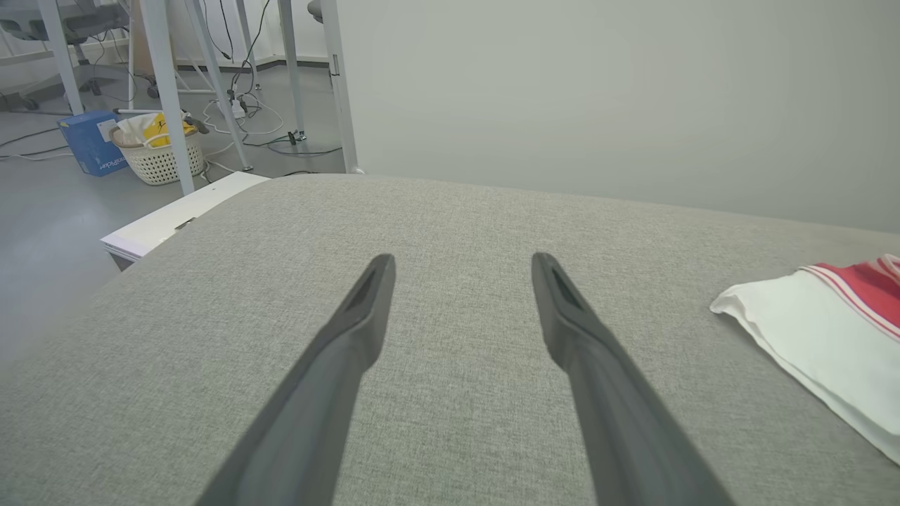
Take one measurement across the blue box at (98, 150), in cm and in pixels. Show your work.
Real size ≈ 21.5 cm
Edge pixels: (85, 113), (106, 174)
Apparent size = √((106 - 85)² + (174 - 113)²) = 65 px
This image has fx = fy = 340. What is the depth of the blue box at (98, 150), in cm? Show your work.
Depth = focal length · real size / apparent size = 340 · 21.5 / 65 = 112.5 cm
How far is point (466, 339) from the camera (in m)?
0.220
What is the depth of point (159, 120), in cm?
119.9
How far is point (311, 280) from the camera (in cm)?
26.5
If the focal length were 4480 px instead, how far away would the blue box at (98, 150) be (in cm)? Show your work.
Depth = focal length · real size / apparent size = 4480 · 21.5 / 65 = 1481.8 cm
